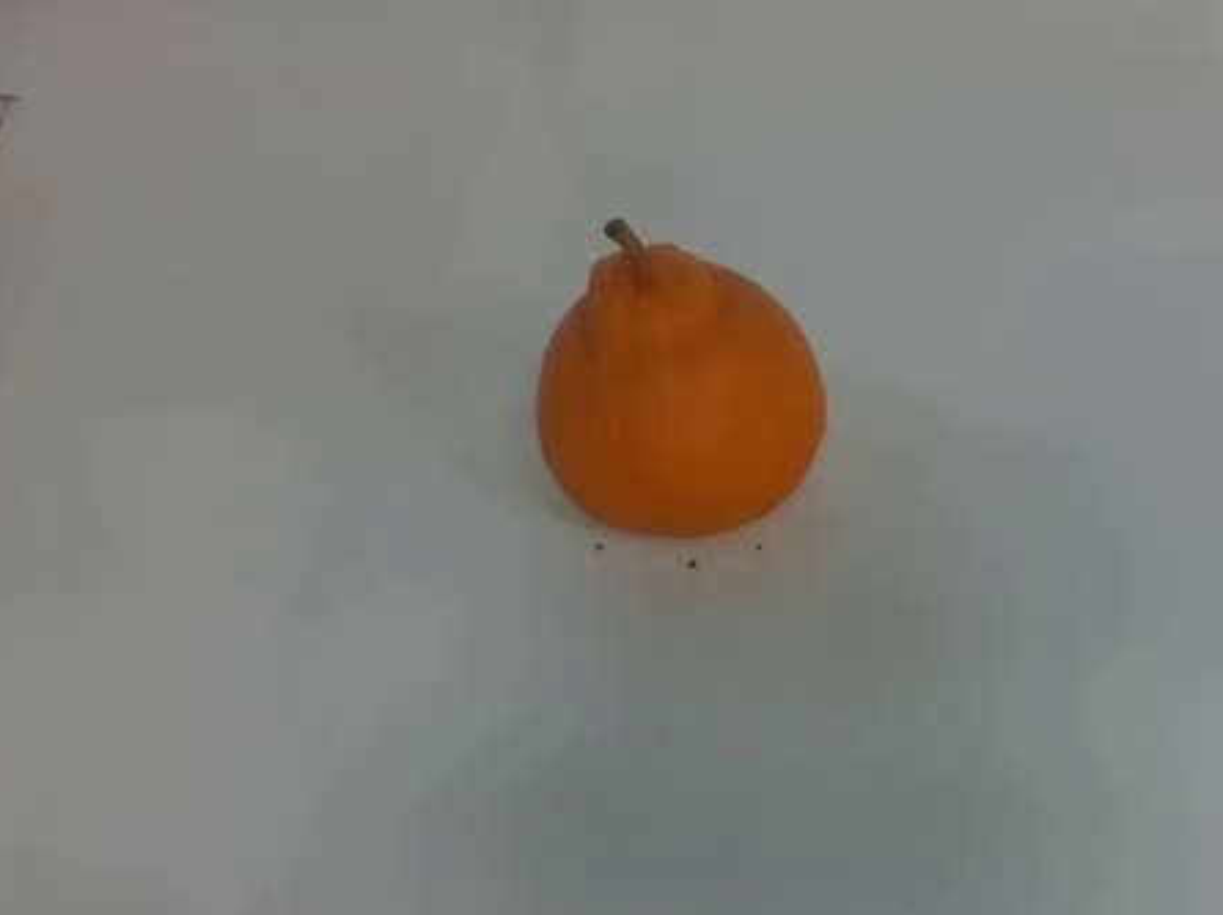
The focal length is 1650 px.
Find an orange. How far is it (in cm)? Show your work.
Location: (677, 402)
Edge pixels: (553, 340), (809, 467)
Size in pixels = sqrt((809 - 553)^2 + (467 - 340)^2) = 286 px
True size ≈ 8.1 cm
Distance from the camera = focal length * true size / size in pixels = 1650 * 8.1 / 286 = 46.7 cm
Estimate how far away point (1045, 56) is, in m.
0.653
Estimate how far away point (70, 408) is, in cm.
54.7
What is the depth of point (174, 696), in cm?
46.9
